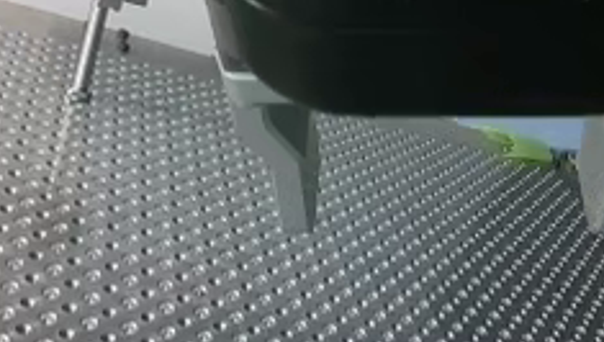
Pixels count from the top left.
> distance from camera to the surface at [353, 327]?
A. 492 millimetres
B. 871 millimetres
A
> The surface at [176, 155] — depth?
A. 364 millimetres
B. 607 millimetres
B
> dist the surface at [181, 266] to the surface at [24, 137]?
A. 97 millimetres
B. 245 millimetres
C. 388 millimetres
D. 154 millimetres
D
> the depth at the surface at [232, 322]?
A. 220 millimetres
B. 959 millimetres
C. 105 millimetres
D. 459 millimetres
D
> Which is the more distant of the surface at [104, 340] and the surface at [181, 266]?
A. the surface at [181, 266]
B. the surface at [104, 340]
A
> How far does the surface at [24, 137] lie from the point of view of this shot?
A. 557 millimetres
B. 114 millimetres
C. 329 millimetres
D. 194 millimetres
A
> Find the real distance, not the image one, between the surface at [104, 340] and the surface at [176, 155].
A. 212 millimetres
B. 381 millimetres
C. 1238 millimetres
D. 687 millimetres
A
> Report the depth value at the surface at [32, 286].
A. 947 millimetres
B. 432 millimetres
B
